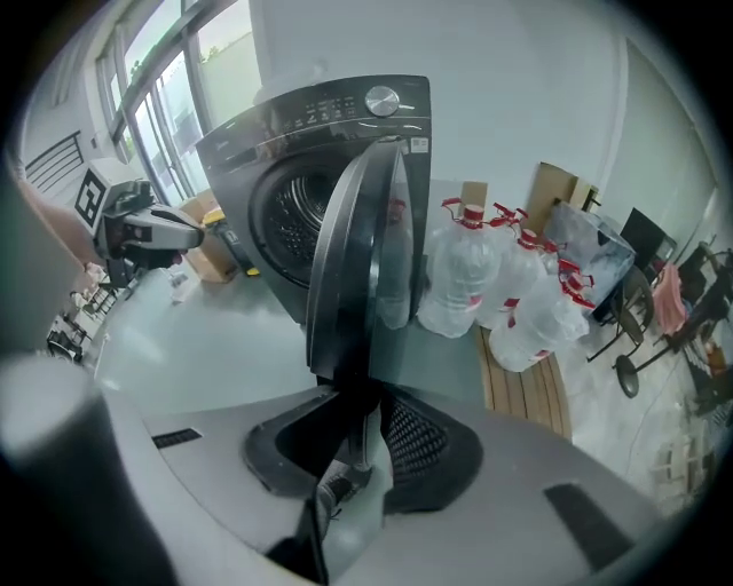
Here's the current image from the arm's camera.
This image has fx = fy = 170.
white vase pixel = White vase not found
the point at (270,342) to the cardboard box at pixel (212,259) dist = 84.2 centimeters
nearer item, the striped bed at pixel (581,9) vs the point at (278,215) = No striped bed in this image
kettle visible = NO
